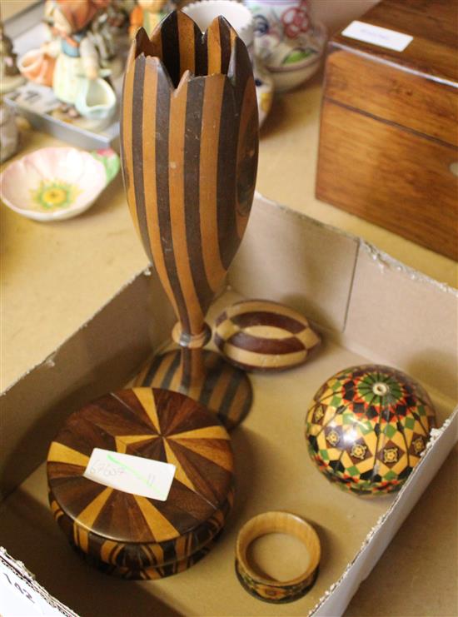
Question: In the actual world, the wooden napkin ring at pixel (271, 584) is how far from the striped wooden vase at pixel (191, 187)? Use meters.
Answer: roughly 0.230 m

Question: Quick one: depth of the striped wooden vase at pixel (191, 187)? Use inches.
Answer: The depth is 22.9 in.

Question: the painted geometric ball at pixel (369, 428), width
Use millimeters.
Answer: I'd estimate 74 mm.

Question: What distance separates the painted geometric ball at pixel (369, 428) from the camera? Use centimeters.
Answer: Around 64.4 cm.

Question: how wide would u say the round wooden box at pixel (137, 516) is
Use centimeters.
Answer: Around 10.8 cm, I'd say.

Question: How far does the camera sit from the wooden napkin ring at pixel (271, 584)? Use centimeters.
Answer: 64.1 cm.

